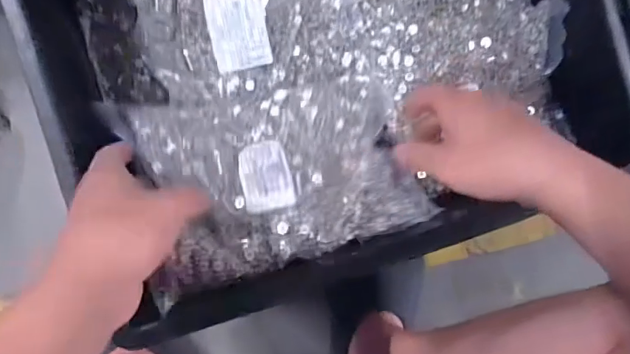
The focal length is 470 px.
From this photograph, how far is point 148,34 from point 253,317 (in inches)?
16.86

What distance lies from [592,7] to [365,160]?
0.247 m

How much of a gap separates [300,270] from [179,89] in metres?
0.352

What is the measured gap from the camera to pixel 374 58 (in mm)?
449

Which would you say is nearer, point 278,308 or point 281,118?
point 281,118

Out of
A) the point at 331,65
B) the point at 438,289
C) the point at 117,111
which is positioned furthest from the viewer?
the point at 438,289

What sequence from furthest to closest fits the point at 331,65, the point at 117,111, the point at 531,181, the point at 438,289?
the point at 438,289 → the point at 331,65 → the point at 117,111 → the point at 531,181

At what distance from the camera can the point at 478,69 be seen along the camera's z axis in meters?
0.443

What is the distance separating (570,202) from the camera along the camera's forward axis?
268 millimetres

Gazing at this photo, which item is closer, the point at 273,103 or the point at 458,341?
the point at 273,103

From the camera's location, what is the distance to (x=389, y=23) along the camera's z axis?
1.507 ft

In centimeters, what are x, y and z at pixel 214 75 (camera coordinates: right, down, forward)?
(-9.2, -9.2, 42.8)

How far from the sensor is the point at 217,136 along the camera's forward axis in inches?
16.08

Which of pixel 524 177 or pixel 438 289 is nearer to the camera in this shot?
pixel 524 177

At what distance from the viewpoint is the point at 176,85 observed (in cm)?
43.0

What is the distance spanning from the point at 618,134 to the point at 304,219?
0.980 ft

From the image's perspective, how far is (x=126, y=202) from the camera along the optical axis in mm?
259

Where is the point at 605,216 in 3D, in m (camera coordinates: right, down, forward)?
(0.161, 0.022, 0.259)

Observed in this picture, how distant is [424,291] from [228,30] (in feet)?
1.407

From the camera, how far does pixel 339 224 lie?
390 millimetres

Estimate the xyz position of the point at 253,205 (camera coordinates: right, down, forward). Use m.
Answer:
(-0.051, 0.023, 0.387)

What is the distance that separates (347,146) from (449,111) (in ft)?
0.354

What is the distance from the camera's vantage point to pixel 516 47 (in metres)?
0.456
